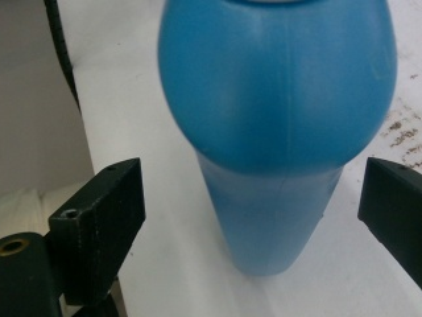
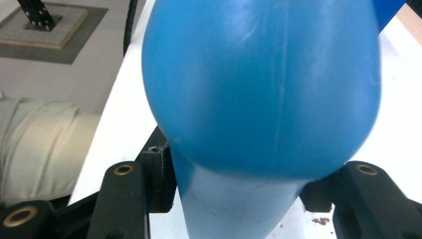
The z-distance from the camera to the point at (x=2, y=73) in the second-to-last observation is 1313 millimetres.
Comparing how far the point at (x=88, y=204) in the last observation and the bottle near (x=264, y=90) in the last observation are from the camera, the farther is the point at (x=88, y=204) in the last observation.
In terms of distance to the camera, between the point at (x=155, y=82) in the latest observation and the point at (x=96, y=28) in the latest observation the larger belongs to the point at (x=96, y=28) in the latest observation.
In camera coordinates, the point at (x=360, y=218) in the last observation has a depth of 56 millimetres.
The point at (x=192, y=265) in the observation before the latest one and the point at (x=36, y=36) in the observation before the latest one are 1621 millimetres apart.
